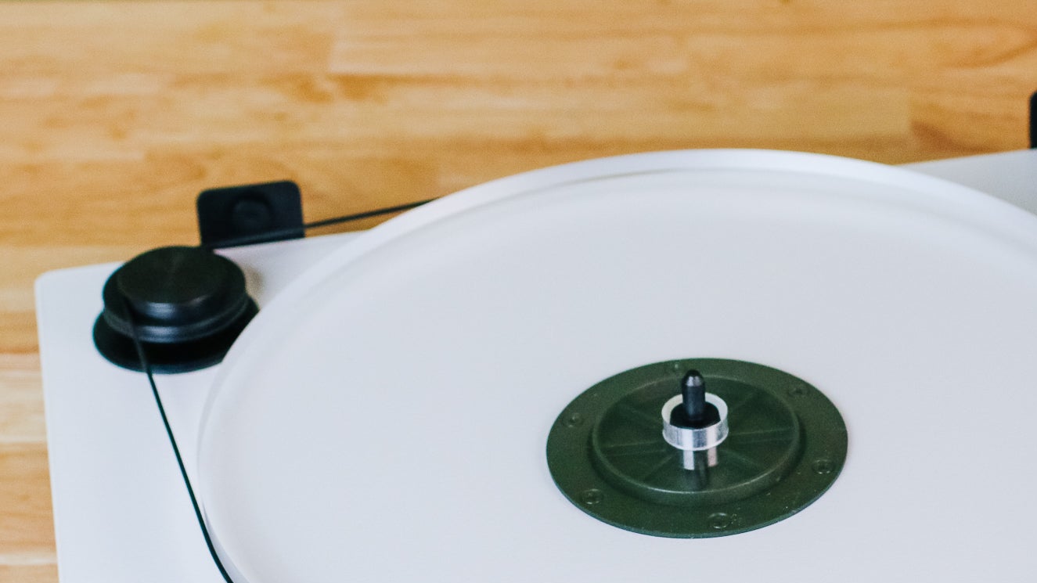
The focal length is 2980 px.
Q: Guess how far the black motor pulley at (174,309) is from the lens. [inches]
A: 39.1 inches
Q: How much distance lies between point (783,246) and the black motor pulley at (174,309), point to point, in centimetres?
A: 20.8 centimetres
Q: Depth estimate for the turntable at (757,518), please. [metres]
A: 0.913 metres
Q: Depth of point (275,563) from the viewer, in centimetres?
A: 90.4 centimetres
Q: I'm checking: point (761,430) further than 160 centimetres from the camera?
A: No
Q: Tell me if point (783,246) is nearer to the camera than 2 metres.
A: Yes
